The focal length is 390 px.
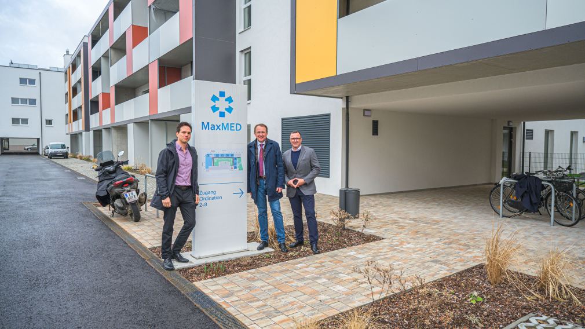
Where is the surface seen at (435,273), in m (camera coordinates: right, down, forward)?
(1.76, 1.34, 4.80)

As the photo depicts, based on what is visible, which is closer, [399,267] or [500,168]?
[399,267]

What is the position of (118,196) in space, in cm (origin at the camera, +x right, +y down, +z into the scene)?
(-371, 69, 833)

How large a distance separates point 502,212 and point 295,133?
6.18 meters

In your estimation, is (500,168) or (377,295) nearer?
(377,295)

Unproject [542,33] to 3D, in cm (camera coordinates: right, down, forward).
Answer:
(340, -178, 530)

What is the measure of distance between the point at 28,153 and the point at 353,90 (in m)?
57.3

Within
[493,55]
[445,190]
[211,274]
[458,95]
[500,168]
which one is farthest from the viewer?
[500,168]

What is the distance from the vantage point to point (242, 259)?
5.48 m

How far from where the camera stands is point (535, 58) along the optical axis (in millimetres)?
6031

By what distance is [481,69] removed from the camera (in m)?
6.96

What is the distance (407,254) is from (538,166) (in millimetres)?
18290

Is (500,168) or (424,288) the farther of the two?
(500,168)

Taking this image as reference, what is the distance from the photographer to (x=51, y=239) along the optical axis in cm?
658

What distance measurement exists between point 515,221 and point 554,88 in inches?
111

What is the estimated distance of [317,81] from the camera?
30.3 ft

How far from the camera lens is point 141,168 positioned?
784 inches

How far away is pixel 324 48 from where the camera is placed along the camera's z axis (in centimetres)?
909

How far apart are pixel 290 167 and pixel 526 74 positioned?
5.20 meters

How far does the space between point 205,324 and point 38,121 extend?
5713 centimetres

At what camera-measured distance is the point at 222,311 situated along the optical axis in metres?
3.72

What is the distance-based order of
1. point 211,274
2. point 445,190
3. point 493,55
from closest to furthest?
point 211,274 < point 493,55 < point 445,190

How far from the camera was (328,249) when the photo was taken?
19.6ft
